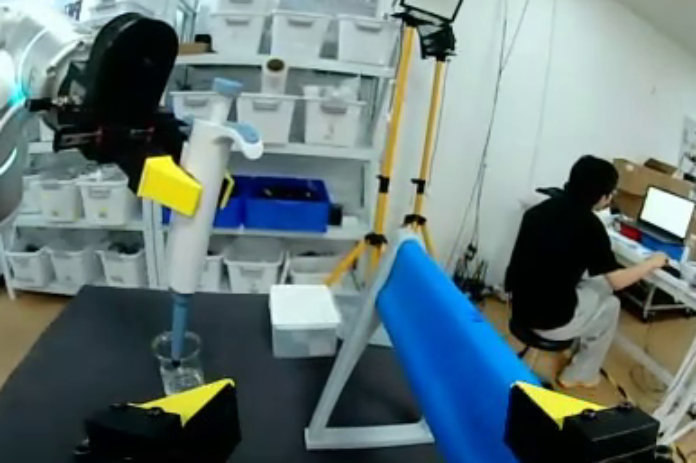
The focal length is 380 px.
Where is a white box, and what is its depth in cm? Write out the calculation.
Position in the image: (305, 317)
Edges: (271, 321), (339, 321)
Size in pixels = 339 - 271 = 68 px
Physical size ≈ 10.4 cm
Distance from the camera = focal length × physical size / size in pixels = 380 × 10.4 / 68 = 58.1 cm
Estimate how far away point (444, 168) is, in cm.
247.8
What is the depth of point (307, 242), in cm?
226.6
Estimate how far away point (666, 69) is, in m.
2.575
